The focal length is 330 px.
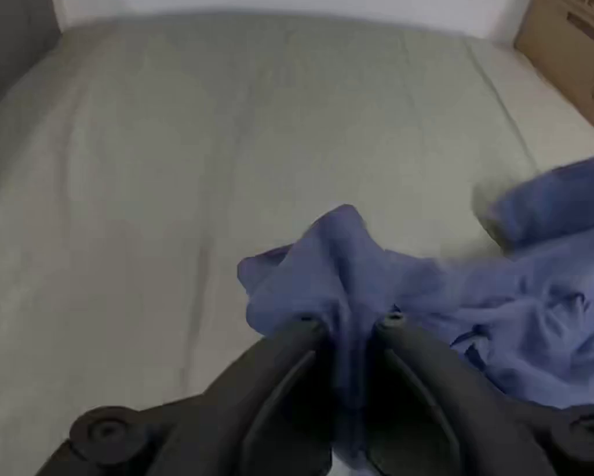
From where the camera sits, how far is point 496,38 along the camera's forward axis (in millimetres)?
842

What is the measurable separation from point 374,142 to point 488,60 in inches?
23.46

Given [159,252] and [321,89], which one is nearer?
[159,252]

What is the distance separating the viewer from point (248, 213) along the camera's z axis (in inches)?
15.07

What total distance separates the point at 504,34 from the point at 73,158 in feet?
4.171

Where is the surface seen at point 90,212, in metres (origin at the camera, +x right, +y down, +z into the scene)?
(-0.258, -0.018, 0.365)

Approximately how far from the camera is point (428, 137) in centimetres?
48.3

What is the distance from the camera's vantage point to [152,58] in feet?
1.894

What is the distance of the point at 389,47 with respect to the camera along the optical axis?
2.204 ft

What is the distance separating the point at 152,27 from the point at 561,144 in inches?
39.74

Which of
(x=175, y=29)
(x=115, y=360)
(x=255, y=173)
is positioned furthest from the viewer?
(x=175, y=29)

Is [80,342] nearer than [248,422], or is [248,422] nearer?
[248,422]

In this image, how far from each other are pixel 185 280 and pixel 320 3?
2.720 feet

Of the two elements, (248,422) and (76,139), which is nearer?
(248,422)

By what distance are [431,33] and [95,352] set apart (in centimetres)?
104.8

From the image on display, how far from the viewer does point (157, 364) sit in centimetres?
28.4

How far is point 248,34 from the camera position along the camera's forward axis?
660mm

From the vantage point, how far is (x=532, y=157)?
47.8 cm

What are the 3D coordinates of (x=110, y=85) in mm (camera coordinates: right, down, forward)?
(-362, -259, 515)

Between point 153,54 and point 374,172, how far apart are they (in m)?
0.529

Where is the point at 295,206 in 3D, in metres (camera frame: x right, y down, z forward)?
(-0.002, -0.037, 0.393)

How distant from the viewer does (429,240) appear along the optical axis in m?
0.374

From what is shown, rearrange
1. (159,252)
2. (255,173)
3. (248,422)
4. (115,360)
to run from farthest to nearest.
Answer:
(255,173) > (159,252) > (115,360) > (248,422)
